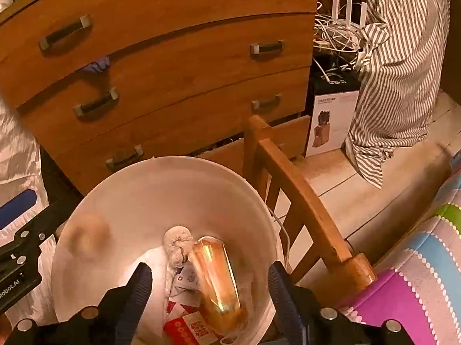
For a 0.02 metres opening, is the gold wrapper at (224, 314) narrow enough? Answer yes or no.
No

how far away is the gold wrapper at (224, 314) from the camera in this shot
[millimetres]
Estimated at 311 millimetres.

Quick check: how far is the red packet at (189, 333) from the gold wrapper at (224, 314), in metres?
That's roughly 0.057 metres.

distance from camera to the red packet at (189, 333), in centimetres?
It's about 28.4 centimetres away.

